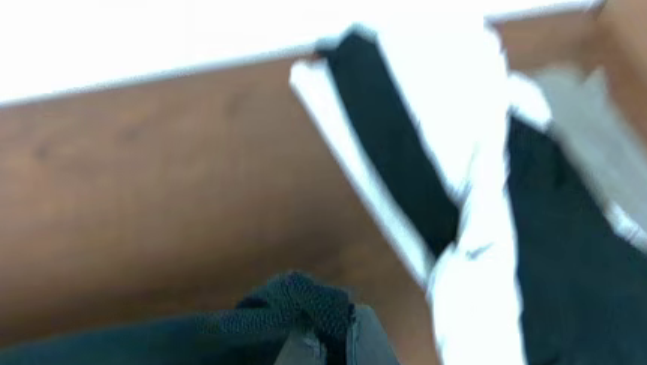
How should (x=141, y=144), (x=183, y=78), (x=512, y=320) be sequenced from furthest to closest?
(x=183, y=78) > (x=141, y=144) > (x=512, y=320)

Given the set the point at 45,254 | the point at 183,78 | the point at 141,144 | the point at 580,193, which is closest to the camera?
the point at 580,193

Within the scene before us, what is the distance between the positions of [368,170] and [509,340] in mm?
240

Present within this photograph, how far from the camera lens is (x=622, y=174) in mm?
530

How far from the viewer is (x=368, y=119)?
0.592 m

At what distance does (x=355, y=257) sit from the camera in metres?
0.517

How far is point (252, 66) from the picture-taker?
26.47 inches

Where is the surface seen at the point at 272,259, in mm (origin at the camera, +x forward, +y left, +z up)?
(521, 54, -81)

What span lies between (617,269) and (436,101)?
261 mm

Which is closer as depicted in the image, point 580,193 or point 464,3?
point 580,193

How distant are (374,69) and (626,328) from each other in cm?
39.0

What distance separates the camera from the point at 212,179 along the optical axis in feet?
1.895

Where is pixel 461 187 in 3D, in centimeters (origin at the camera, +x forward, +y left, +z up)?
(51.8, -14.8, -0.4)

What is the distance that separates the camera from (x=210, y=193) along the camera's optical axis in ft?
1.866

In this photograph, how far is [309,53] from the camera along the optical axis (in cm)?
67.8

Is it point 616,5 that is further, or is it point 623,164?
point 616,5

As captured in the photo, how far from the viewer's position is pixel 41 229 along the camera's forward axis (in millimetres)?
555

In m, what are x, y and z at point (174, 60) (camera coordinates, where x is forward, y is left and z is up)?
(0.657, 0.200, 0.165)

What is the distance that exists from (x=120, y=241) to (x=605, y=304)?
1.618 ft

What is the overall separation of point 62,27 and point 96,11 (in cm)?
4.9

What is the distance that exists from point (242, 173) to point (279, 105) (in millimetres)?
111

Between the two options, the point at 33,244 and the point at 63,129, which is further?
the point at 63,129

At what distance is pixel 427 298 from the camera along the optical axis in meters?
0.489
